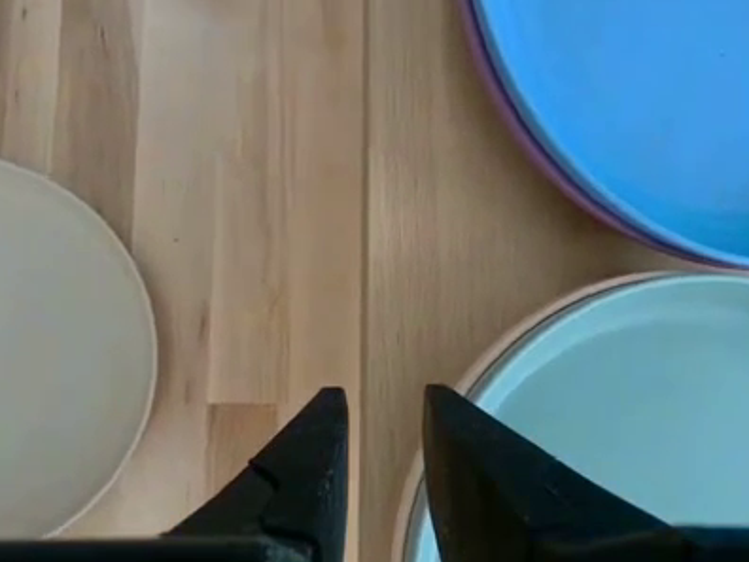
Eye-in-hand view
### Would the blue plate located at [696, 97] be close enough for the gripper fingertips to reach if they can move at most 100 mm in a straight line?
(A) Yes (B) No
(B) No

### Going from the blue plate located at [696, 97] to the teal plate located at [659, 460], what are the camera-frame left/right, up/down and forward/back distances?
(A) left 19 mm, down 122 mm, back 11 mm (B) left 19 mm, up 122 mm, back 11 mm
(A) left 19 mm, down 122 mm, back 11 mm

